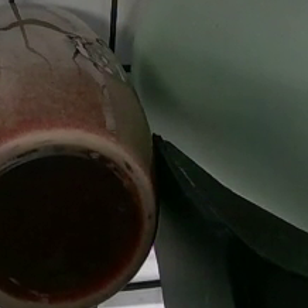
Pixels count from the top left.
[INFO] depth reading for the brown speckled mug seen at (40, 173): 11 cm.
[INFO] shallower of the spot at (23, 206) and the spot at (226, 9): The spot at (23, 206).
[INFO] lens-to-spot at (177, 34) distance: 17 cm.
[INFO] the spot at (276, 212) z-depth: 14 cm.
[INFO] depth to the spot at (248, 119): 14 cm.
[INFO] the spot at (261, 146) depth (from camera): 14 cm.
